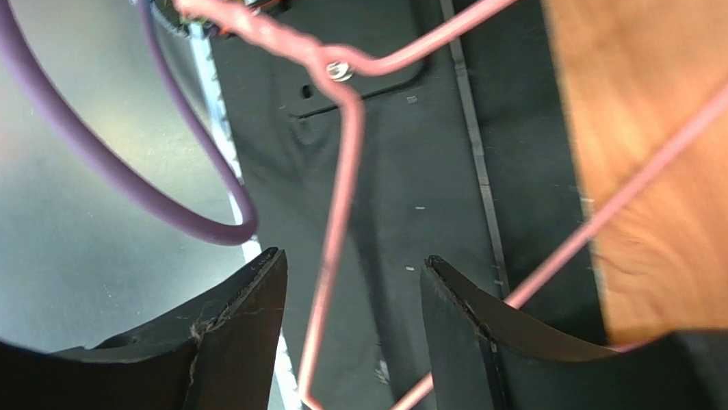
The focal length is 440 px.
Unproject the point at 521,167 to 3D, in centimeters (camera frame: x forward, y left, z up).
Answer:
(18.4, -6.5, 1.6)

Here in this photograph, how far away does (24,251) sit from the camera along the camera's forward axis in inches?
12.57

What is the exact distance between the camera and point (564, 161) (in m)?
0.178

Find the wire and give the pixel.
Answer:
[339, 174]

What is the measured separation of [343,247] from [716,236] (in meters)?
0.149

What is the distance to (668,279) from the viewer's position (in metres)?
0.170

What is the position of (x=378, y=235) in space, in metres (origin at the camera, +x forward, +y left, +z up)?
(0.210, -0.007, -0.014)

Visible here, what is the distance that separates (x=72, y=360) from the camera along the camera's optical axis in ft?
0.139

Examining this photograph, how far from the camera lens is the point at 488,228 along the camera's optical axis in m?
0.192

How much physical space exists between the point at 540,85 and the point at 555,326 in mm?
101

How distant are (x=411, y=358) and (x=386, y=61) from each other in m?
0.138

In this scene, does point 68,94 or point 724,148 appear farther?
point 68,94

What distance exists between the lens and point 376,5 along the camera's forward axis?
0.616 ft

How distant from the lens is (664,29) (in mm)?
159

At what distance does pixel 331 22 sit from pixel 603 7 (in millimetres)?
108

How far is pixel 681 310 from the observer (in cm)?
17.0

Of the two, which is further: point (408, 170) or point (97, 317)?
point (97, 317)

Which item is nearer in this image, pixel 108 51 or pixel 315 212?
pixel 315 212
